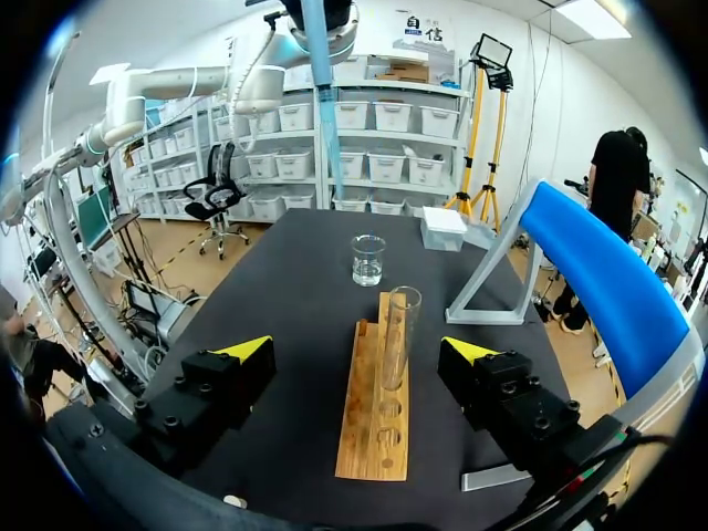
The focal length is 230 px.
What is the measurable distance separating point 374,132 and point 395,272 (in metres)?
1.479

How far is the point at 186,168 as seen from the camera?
196.5cm

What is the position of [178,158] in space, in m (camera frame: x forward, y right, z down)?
(2.211, -2.405, -1.337)

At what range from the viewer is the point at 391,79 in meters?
1.365

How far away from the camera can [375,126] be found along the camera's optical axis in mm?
1667

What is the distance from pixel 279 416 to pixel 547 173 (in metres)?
2.987

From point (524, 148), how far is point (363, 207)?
1847 mm

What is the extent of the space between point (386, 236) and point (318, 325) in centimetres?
33.9

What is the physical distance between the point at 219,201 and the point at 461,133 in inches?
82.35

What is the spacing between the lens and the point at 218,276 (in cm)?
163.5

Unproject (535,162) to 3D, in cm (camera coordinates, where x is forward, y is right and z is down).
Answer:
(182.5, 192.5, -104.9)

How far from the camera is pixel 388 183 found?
1789 millimetres

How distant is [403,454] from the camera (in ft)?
0.478

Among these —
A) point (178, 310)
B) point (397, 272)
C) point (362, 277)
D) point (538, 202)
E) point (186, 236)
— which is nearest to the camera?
point (538, 202)

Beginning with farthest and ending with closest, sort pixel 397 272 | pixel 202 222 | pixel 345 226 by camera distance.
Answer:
1. pixel 202 222
2. pixel 345 226
3. pixel 397 272

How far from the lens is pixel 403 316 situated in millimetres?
141

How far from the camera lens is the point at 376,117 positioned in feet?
5.049

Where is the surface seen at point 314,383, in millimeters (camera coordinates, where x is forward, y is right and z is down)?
(287, -61, 173)

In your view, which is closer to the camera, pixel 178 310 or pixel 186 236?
pixel 178 310

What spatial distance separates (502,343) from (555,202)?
0.256 m

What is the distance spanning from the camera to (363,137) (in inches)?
77.30

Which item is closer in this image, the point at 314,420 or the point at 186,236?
the point at 314,420

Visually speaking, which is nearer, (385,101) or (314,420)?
(314,420)
